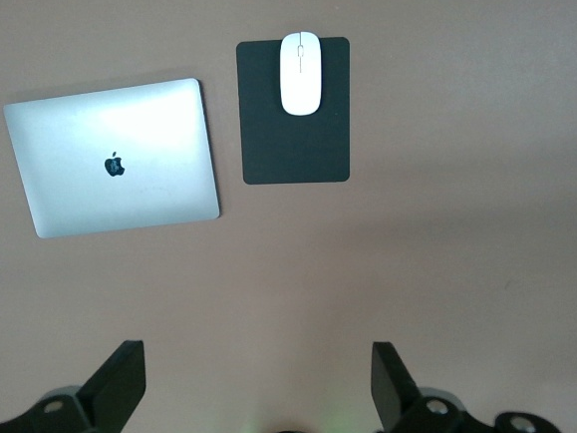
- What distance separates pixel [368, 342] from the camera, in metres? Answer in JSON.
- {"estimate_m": 0.663}
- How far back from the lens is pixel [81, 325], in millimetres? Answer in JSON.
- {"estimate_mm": 663}
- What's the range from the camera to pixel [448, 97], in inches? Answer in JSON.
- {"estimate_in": 22.6}
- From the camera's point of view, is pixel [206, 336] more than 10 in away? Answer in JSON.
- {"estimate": true}
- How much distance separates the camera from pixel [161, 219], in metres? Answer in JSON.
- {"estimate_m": 0.612}
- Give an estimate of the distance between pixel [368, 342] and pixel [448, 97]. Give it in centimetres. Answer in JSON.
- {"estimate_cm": 41.5}
